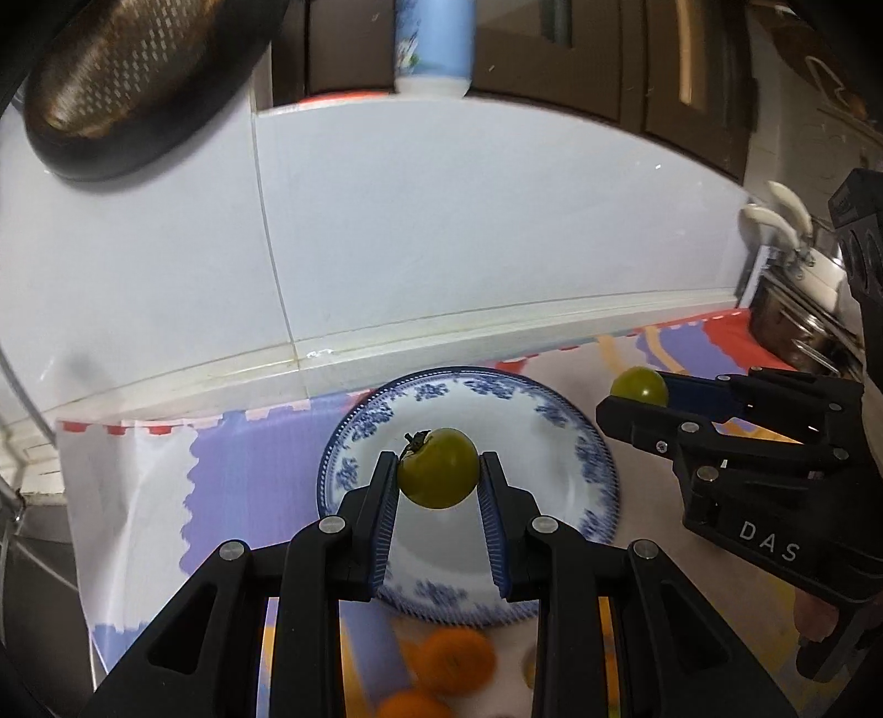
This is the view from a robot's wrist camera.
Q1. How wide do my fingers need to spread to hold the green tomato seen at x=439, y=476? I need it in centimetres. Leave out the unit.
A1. 2.8

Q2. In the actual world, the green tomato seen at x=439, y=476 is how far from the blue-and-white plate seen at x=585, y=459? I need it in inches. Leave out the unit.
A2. 7.0

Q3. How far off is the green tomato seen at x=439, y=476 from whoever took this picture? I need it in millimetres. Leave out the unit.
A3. 105

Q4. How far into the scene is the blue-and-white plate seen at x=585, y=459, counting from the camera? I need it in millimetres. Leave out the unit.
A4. 240

